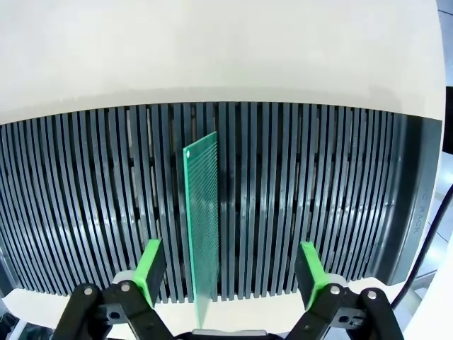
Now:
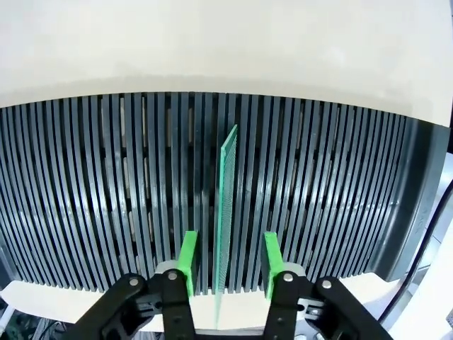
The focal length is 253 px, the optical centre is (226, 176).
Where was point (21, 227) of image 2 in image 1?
[21, 236]
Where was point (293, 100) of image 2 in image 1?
[270, 104]
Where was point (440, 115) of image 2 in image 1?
[431, 109]
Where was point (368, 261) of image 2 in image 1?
[367, 265]
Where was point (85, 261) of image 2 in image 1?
[81, 270]
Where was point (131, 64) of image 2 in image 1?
[116, 81]
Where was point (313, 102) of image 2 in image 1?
[291, 105]
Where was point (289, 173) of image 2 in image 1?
[272, 178]
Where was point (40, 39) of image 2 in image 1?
[34, 61]
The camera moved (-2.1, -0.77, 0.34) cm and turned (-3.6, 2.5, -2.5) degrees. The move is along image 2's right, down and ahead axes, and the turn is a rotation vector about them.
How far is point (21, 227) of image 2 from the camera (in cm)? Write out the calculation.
Match in image 1: (21, 236)
Lens distortion: too large to triangulate
Depth by eye ≈ 17.5 cm
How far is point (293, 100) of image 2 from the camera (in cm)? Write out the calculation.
Match in image 1: (270, 104)
Lens distortion: too large to triangulate
Depth by eye ≈ 17.4 cm
